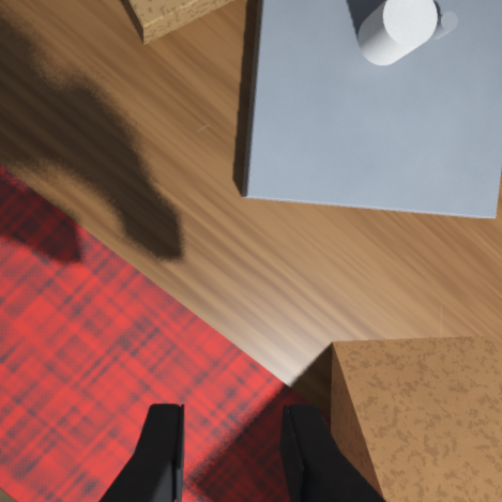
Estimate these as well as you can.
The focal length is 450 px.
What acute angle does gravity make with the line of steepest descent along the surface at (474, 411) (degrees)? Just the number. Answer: 42
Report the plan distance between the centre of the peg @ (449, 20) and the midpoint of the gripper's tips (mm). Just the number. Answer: 180
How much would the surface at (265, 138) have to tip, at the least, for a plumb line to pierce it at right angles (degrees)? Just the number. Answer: 0
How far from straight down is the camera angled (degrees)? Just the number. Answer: 13
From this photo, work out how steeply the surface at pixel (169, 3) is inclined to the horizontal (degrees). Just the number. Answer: 0
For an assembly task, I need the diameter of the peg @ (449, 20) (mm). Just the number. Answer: 8
